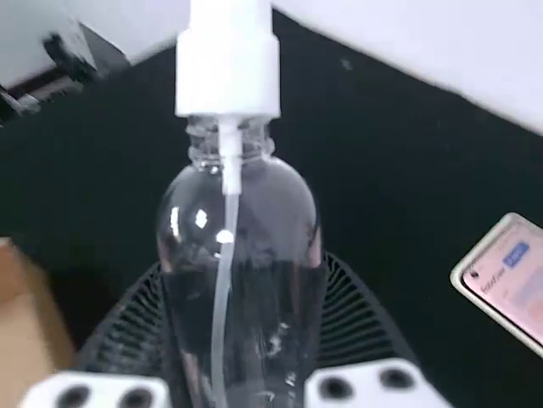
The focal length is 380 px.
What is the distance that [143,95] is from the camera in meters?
0.362

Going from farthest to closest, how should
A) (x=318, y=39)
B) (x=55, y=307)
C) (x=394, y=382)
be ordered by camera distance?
(x=318, y=39), (x=55, y=307), (x=394, y=382)

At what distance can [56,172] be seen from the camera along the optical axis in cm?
32.5

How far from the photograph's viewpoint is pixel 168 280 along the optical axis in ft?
0.331

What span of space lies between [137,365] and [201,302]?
19 millimetres

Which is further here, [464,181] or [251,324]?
[464,181]

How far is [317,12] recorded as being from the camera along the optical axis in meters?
0.439

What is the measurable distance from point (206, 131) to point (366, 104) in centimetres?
28.7

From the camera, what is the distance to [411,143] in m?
0.318

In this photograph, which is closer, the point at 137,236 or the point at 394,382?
the point at 394,382

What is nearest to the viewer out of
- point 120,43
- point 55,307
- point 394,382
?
point 394,382

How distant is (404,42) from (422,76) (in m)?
0.038

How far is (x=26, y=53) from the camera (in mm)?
1443

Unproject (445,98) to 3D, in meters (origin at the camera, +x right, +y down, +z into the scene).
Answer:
(0.160, -0.090, 0.347)

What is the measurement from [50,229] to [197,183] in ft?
0.823

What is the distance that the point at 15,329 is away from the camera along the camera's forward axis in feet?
0.800

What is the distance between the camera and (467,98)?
351mm

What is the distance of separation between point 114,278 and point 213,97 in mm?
222

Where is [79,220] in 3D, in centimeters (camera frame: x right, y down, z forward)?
(-14.4, 1.6, 29.6)

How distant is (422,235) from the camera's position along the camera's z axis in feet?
0.876

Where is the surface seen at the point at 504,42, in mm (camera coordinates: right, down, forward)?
(204, -135, 332)

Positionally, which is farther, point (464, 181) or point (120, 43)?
point (120, 43)

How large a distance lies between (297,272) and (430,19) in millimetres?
357
